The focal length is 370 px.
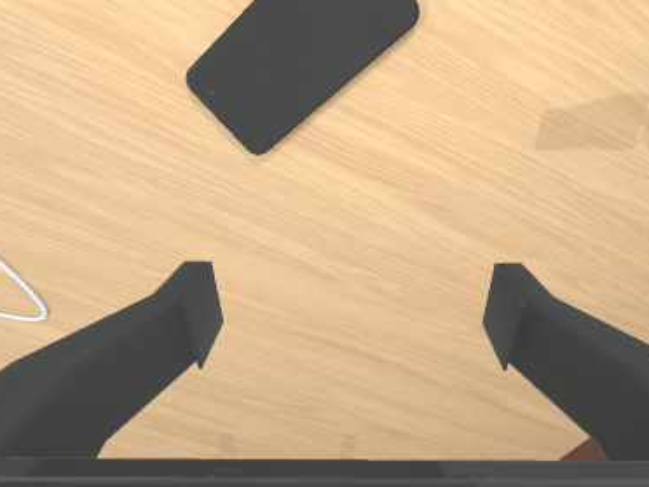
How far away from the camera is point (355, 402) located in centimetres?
41.1

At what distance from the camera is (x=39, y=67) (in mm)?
255

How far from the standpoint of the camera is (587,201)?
269mm

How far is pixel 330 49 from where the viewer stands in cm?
22.5

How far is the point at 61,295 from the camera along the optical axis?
1.178 ft

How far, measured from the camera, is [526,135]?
0.813 ft

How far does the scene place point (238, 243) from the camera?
1.031ft

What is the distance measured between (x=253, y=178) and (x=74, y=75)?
0.130 m

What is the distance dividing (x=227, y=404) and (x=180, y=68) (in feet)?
1.123

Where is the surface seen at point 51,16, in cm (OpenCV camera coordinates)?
(-16.5, -13.9, 23.9)

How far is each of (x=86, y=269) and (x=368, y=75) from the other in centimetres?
28.7

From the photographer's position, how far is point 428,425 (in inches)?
16.67

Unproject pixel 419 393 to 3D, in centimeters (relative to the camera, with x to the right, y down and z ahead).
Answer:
(10.4, 16.2, 39.6)

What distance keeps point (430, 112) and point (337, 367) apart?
26.2 cm

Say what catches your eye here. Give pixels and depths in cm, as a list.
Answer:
- phone [306, 34]: 22.2 cm
